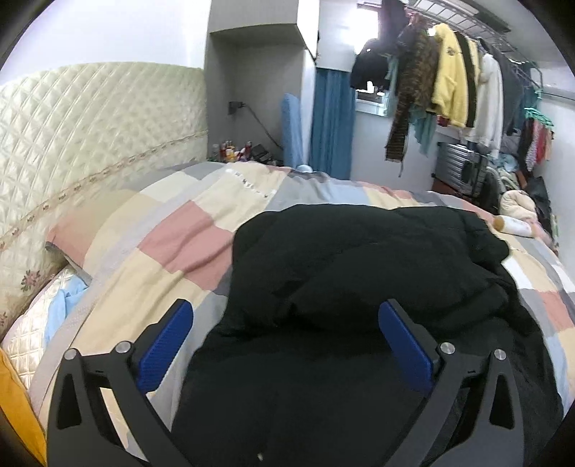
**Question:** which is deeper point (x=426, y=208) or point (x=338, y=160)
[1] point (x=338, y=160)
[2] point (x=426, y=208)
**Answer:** 1

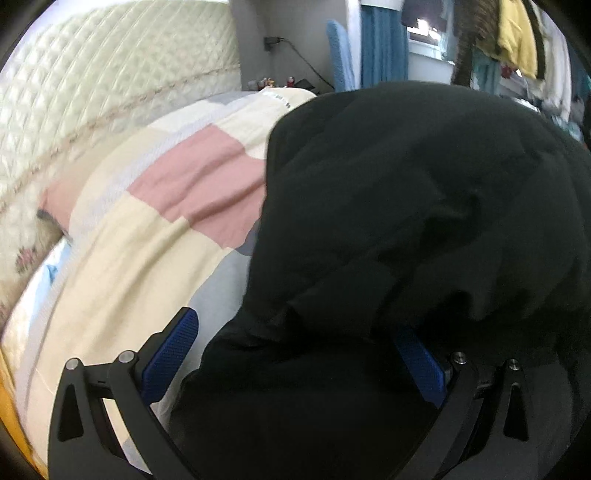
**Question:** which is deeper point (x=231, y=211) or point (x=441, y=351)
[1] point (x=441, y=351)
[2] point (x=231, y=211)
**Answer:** 2

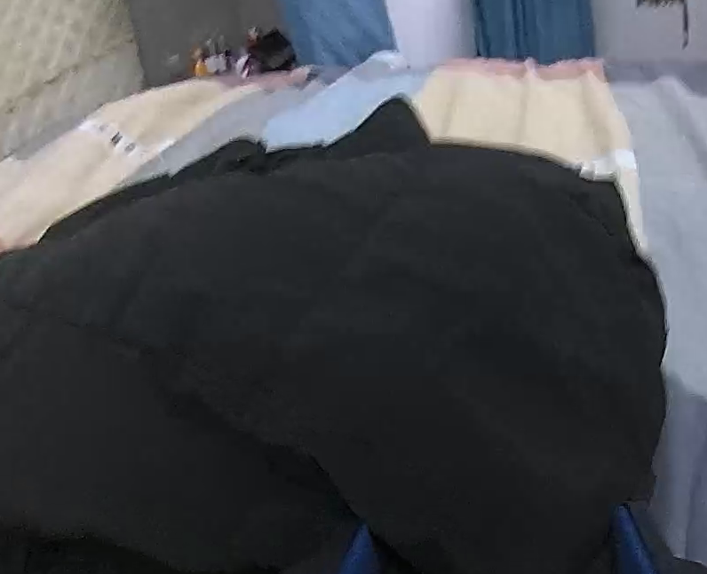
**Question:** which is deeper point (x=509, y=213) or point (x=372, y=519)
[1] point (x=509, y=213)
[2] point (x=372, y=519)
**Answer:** 1

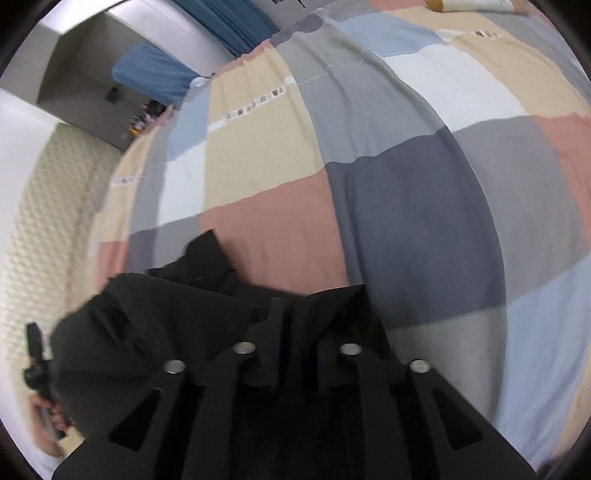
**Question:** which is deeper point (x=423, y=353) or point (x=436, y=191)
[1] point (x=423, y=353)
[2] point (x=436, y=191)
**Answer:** 2

